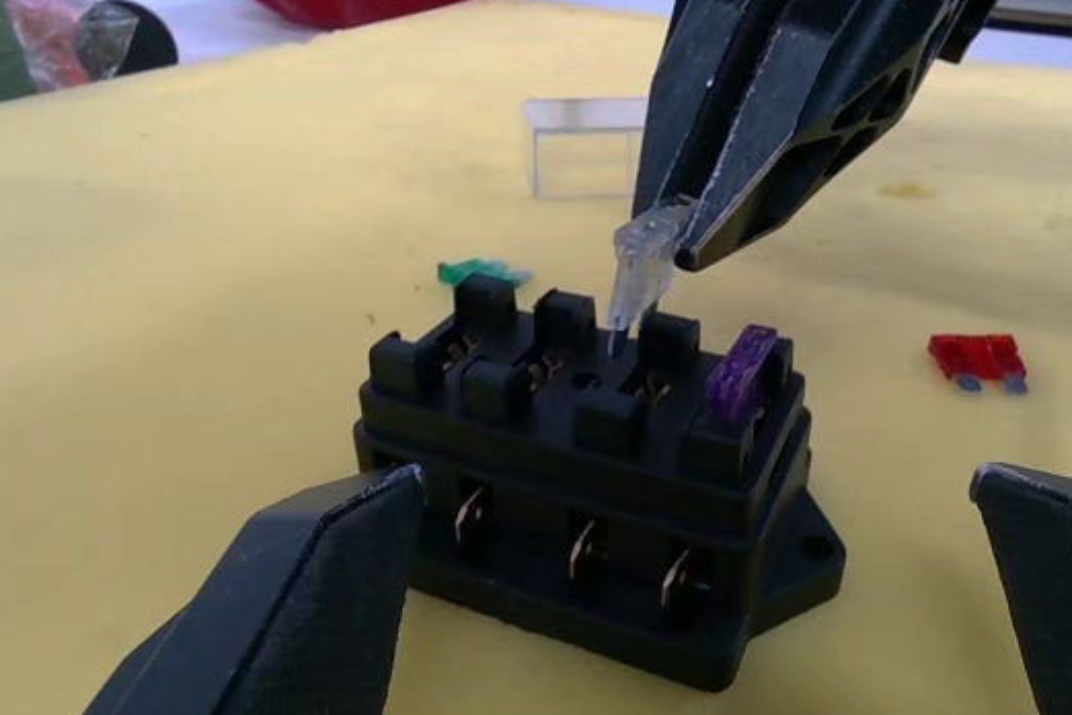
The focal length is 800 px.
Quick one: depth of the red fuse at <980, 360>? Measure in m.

0.191 m, roughly.

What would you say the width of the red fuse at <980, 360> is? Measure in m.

roughly 0.021 m

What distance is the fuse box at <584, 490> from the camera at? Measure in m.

The depth is 0.120 m.

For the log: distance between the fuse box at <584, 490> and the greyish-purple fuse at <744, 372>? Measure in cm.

approx 2.9 cm

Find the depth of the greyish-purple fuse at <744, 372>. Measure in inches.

Depth: 4.5 in.

